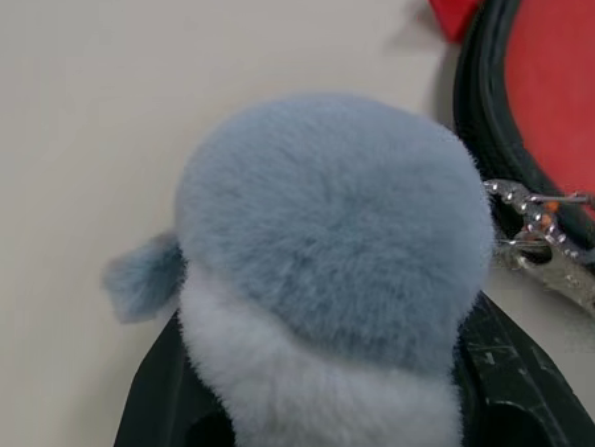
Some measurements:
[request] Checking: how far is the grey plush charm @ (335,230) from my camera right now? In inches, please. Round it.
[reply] It's about 3 in away.
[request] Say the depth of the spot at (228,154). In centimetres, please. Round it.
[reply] It's 7 cm away.
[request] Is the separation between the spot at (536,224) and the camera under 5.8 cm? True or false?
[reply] false
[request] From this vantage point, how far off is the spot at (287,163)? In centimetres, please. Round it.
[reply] 7 cm from the camera.
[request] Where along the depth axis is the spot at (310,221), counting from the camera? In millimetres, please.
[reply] Depth: 67 mm.
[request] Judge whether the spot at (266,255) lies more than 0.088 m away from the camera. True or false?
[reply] false
